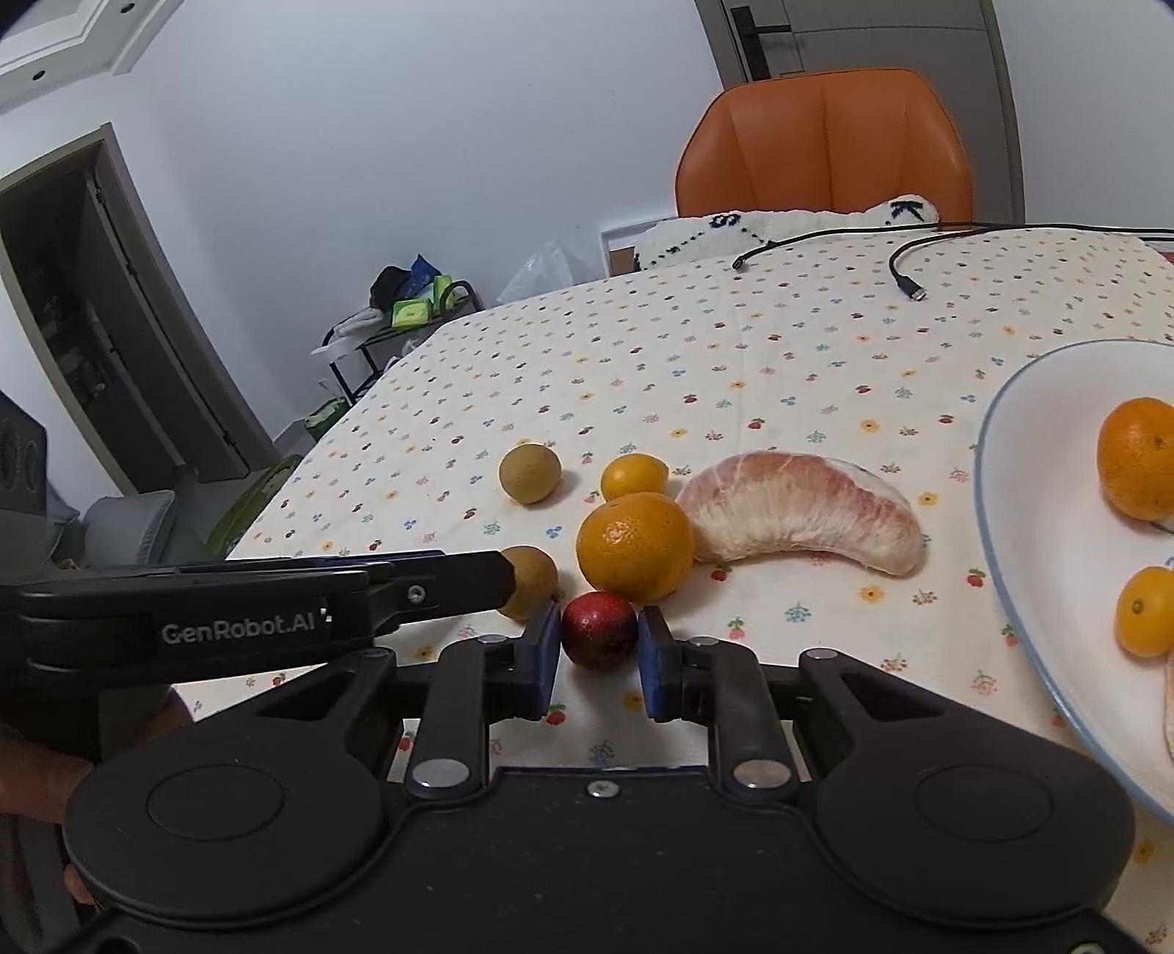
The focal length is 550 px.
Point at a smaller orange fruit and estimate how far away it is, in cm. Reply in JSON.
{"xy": [633, 472], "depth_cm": 21.3}
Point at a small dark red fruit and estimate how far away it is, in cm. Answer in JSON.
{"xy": [596, 621], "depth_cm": 13.6}
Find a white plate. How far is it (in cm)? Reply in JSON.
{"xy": [1062, 558], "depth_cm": 12.8}
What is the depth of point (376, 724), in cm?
7.5
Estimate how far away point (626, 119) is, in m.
1.352
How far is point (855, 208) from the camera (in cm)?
69.6
